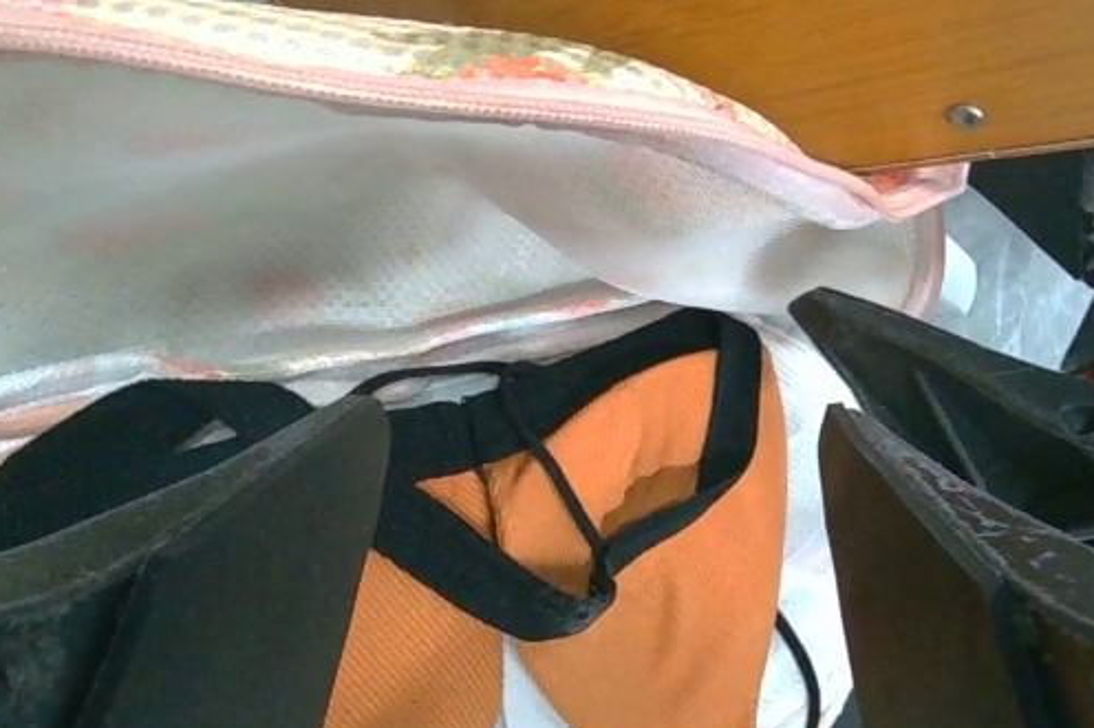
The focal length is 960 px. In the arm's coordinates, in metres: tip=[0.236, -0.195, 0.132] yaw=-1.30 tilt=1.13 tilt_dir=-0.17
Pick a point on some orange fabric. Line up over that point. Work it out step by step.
Orange fabric: pixel (651, 680)
Spot straight below the gripper: (283, 397)
Offset right in the picture ≈ 0.109 m
Offset up in the picture ≈ -0.086 m
Picture right, in the arm's axes = (cos(yaw), sin(yaw)) = (cos(-1.30), sin(-1.30)) = (0.267, -0.964)
Picture up, in the arm's axes = (-sin(yaw), cos(yaw)) = (0.964, 0.267)
Move = offset right · picture right + offset up · picture up = 0.109 · (0.267, -0.964) + (-0.086) · (0.964, 0.267) = (-0.054, -0.128) m
New position = tip + move = (0.236, -0.195) + (-0.054, -0.128) = (0.182, -0.323) m
Length of the move = √((-0.054)² + (-0.128)²) = 0.139 m
Lined up already (within 0.02 m)? 0.139 ≥ 0.02, so no
